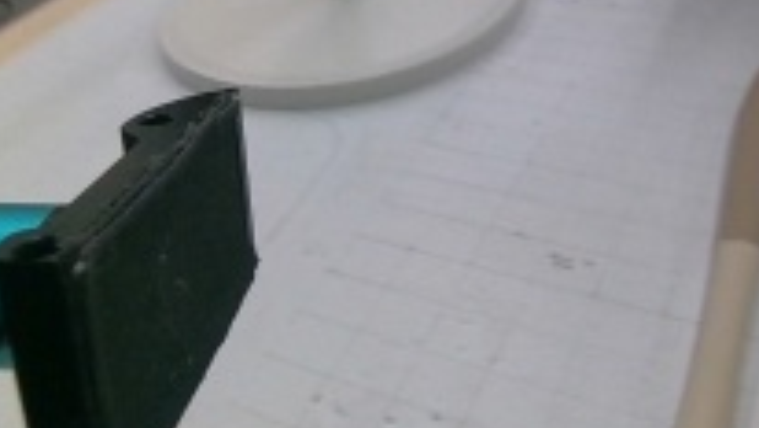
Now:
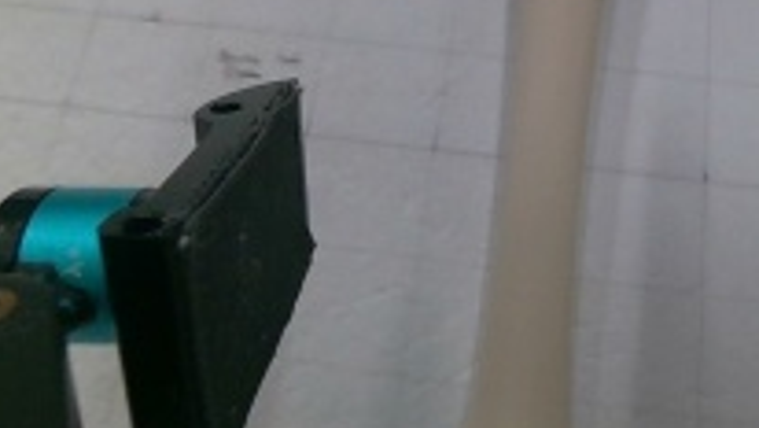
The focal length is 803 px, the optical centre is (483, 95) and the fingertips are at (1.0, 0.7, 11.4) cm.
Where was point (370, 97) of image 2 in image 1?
[630, 285]
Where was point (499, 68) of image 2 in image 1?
[703, 284]
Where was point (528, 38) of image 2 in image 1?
[719, 263]
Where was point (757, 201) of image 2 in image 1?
out of view
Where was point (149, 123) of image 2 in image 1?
[512, 279]
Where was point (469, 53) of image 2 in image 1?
[687, 275]
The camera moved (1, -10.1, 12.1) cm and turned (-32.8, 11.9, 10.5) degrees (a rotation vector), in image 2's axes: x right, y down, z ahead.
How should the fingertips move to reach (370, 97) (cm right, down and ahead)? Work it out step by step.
Match in image 1: (630, 285)
Lens distortion: small
Corrected for the turn = (630, 285) rotated by (32.8, -11.9, -10.5) degrees = (449, -203)
Shift in y = -203 - 97 = -300 px
Pixels from centre = -203 - 95 = -298 px
Depth = (focal length * move down - pixels from centre * move ahead) / shift = (803 * (-10.1) - (-298) * 12.1) / (-300) = (-8110.3 - (-3605.8)) / (-300) = -4504.5 / (-300) = 15.0 cm
Right of the camera = (x - centre x) * depth / focal length = (370 - 483) * 15.0 / 803 = -2.1 cm
Down from the camera = (y - centre y) * depth / focal length = (97 - 95) * 15.0 / 803 = 0.0 cm
Offset = (right, down, depth) - fingertips = (-2.1, 0.0, 15.0) - (1.0, 0.7, 11.4) = (-3.1, -0.7, 3.6) cm
Between the fingers? no
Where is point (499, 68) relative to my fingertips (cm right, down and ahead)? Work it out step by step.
Match in image 1: (703, 284)
Lens distortion: small
Corrected for the turn = (703, 284) rotated by (32.8, -11.9, -10.5) degrees = (520, -217)
Shift in y = -217 - 68 = -285 px
Pixels from centre = -217 - 95 = -312 px
Depth = (focal length * move down - pixels from centre * move ahead) / shift = (803 * (-10.1) - (-312) * 12.1) / (-285) = (-8110.3 - (-3775.2)) / (-285) = -4335.1 / (-285) = 15.2 cm
Right of the camera = (x - centre x) * depth / focal length = (499 - 483) * 15.2 / 803 = 0.3 cm
Down from the camera = (y - centre y) * depth / focal length = (68 - 95) * 15.2 / 803 = -0.5 cm
Offset = (right, down, depth) - fingertips = (0.3, -0.5, 15.2) - (1.0, 0.7, 11.4) = (-0.7, -1.2, 3.8) cm
Between the fingers? no
